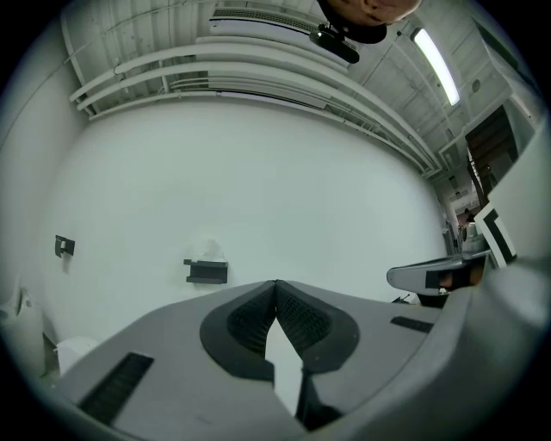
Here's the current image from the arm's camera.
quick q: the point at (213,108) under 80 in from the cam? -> yes
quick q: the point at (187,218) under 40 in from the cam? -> yes
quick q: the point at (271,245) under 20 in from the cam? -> no
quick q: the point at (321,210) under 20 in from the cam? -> no
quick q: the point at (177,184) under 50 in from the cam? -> yes
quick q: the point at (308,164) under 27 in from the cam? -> no
